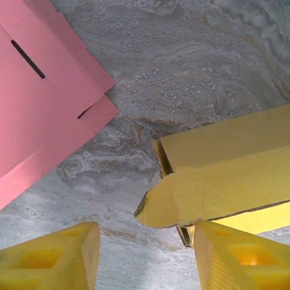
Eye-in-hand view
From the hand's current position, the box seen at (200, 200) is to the right.
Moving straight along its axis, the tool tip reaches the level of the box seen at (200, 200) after 4.5 cm.
